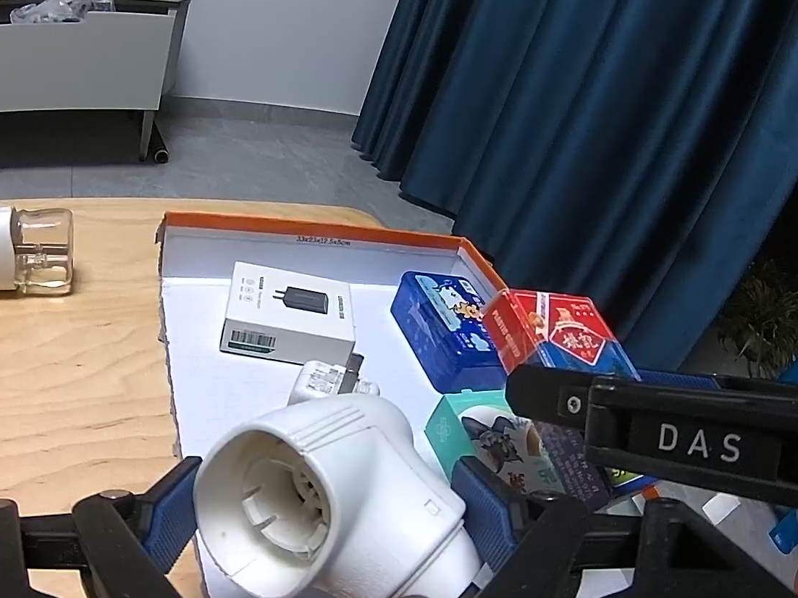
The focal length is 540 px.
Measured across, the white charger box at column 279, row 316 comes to 74 millimeters.
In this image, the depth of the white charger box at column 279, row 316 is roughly 302 millimeters.
